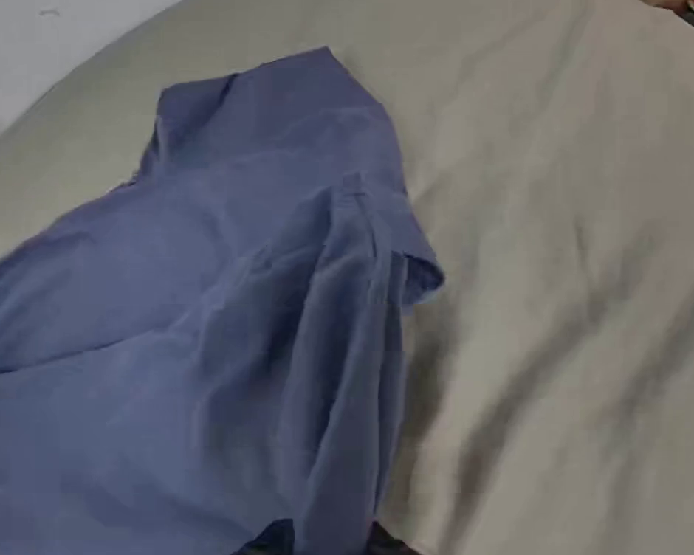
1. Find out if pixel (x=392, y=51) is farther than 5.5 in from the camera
yes
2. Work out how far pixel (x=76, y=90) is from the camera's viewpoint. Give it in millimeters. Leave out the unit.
686
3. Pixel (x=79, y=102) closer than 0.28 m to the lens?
no
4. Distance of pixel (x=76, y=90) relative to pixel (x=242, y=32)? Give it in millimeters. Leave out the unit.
459
